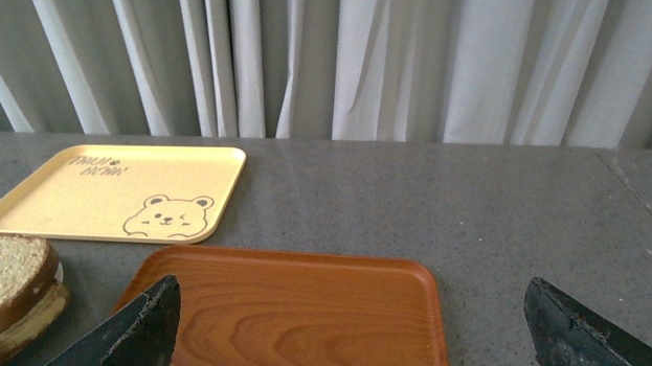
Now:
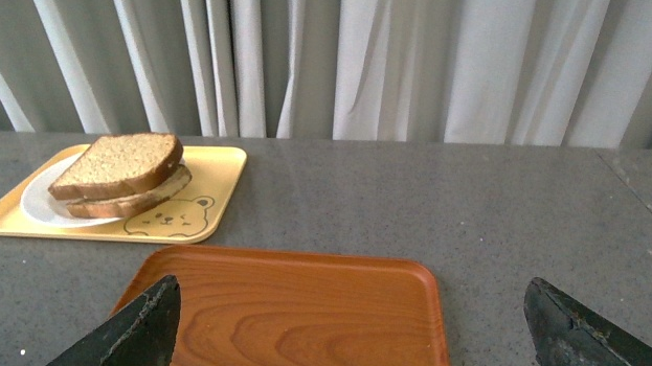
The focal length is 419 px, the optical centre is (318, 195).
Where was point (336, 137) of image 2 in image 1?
[335, 137]
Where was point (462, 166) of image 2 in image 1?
[461, 166]
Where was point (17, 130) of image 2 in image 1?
[16, 130]
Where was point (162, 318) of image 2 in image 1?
on the gripper
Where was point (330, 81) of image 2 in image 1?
[329, 81]
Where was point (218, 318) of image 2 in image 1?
[217, 318]
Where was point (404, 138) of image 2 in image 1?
[403, 138]
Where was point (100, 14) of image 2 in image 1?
[100, 15]
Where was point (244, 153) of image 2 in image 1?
[243, 153]
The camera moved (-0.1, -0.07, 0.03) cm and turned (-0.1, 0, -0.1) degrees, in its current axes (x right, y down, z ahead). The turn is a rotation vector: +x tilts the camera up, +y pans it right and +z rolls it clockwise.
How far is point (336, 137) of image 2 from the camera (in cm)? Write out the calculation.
Match in image 1: (335, 137)
Lens distortion: small
Without the rotation = (335, 137) rotated by (0.1, 0, 0.1) degrees = (335, 136)
Disparity in x = 335 - 336 = -1 px, too small to triangulate
Estimated depth ≈ 69.8 cm
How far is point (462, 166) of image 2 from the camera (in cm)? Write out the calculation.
Match in image 1: (461, 166)
Lens distortion: small
Without the rotation = (461, 166) rotated by (0.1, 0, 0.1) degrees = (461, 166)
Disparity in x = 461 - 462 = -1 px, too small to triangulate
Estimated depth ≈ 62.2 cm
